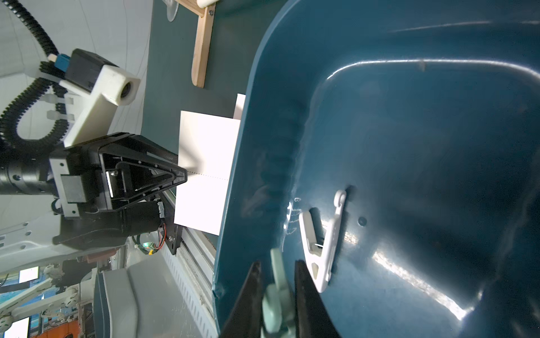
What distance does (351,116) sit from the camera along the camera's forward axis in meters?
0.15

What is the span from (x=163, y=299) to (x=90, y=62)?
453mm

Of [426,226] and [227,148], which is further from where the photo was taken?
[227,148]

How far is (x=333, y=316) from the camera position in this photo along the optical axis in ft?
0.51

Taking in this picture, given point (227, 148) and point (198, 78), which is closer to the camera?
point (227, 148)

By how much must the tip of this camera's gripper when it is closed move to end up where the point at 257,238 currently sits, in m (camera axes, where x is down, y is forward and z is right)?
(0.014, 0.085, -0.019)

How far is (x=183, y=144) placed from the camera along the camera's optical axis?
0.23 m

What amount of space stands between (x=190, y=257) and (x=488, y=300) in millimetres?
370

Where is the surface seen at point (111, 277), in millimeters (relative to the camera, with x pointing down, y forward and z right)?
(337, 606, -530)

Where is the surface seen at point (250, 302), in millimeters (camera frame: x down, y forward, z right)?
(46, 68, -9)

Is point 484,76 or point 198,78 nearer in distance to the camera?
point 484,76

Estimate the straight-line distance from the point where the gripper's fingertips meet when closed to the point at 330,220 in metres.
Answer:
0.07

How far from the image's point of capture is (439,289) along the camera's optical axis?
11.0cm

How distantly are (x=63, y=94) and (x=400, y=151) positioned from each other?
0.31 m

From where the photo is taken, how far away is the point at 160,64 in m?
0.49

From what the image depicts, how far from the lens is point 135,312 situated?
55.1cm

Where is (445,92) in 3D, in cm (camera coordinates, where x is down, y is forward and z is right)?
(-4.0, 11.2, 9.9)

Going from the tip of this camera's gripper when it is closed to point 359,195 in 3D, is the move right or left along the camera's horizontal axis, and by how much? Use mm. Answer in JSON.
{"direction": "right", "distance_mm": 62}

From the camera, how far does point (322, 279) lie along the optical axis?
0.503ft

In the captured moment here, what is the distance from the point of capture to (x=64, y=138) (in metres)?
0.19

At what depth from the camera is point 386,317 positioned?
12.9 cm

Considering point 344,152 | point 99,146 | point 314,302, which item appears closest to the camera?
point 314,302

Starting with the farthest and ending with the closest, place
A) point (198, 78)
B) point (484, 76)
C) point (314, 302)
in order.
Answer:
point (198, 78)
point (484, 76)
point (314, 302)

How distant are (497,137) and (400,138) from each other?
4.3 cm

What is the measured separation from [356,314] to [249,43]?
286 mm

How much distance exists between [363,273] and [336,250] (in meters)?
0.02

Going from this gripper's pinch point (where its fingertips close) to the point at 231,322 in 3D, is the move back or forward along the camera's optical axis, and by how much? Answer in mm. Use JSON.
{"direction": "back", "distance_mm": 35}
